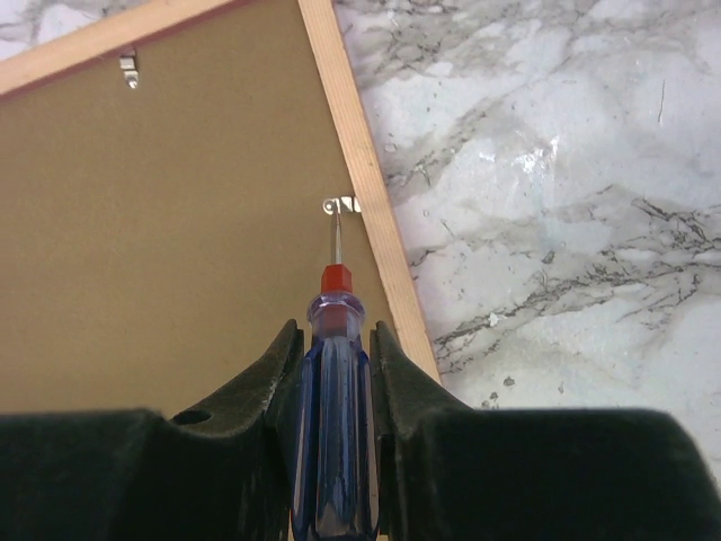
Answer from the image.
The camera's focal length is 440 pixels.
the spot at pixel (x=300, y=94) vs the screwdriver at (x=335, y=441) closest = screwdriver at (x=335, y=441)
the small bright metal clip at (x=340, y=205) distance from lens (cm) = 23.3
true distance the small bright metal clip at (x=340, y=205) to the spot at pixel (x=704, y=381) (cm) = 21.7
